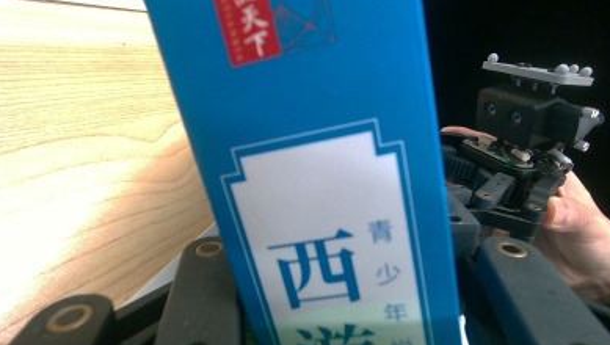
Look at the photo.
How much more remote from the camera is the surface at (148,94) than the surface at (160,251)?
Roughly 42 mm.
How much more remote from the camera is the surface at (130,188) than the surface at (303,279)?
Roughly 102 mm.
How much more remote from the camera is the surface at (36,165) than the surface at (93,326)?
Roughly 75 mm.
Looking at this photo, what's the depth of the surface at (107,113)?
Somewhere near 171 mm.
What distance separates the surface at (93,326) from the surface at (160,251)?
Best guess: 97 mm.
distance the surface at (107,113) and the surface at (148,94)
Somewhere around 31 mm.
